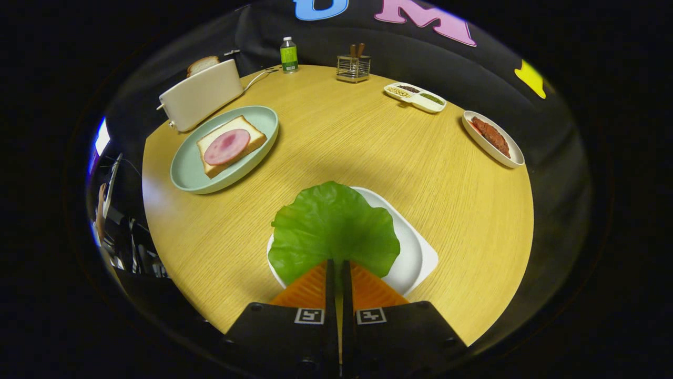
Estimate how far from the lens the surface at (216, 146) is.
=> I'd say 21.5 centimetres.
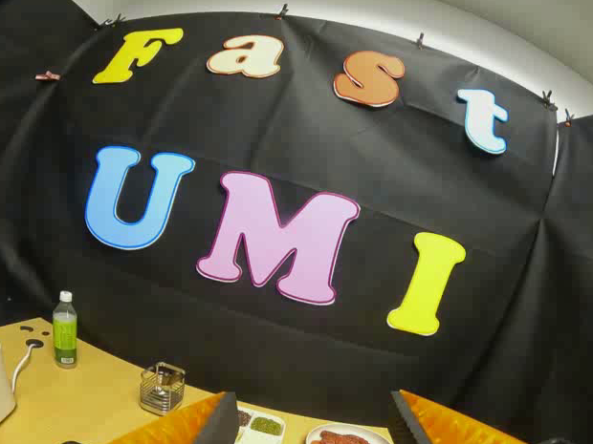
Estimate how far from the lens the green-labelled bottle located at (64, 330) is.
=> I'd say 54.4 centimetres.
